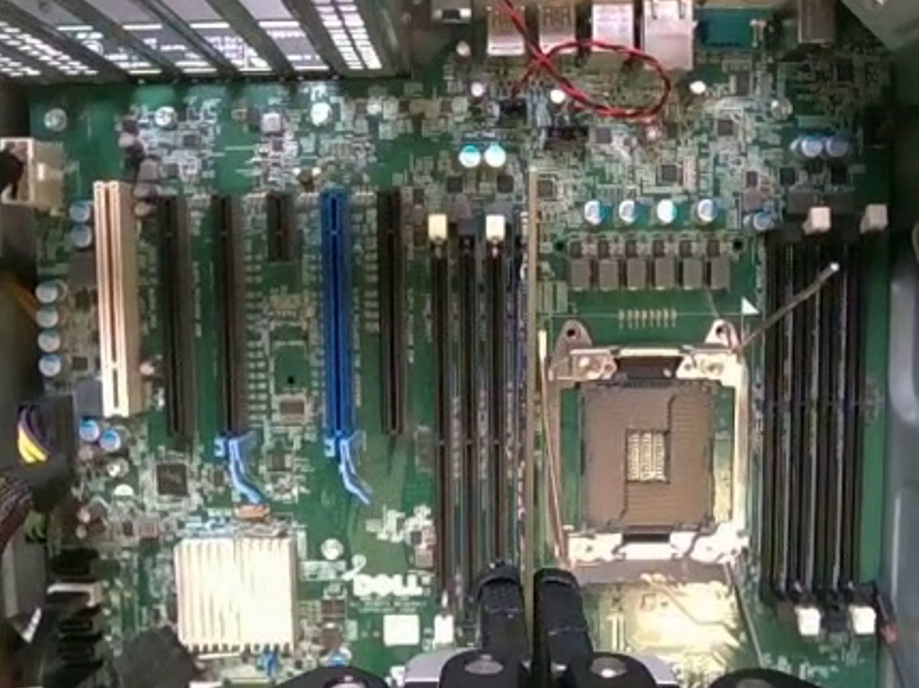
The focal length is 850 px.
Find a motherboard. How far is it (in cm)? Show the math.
Location: (382, 339)
Edges: (70, 405), (885, 349)
Size in the image = √((885 - 70)² + (405 - 349)²) = 817 px
Physical size ≈ 30.9 cm
Distance from the camera = focal length · physical size / size in the image = 850 · 30.9 / 817 = 32.1 cm
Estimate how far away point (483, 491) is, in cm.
32.1
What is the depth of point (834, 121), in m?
0.311
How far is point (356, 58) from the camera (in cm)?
28.6
